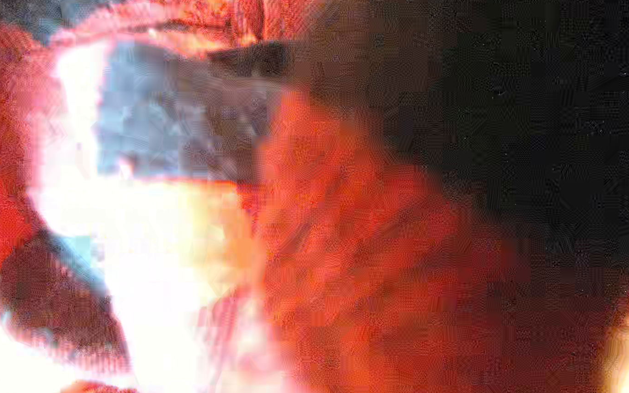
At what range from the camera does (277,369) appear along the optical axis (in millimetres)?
70

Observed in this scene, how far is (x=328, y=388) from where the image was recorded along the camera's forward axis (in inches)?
2.56

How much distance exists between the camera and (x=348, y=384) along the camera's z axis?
0.064 meters

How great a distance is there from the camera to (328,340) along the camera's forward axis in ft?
0.200
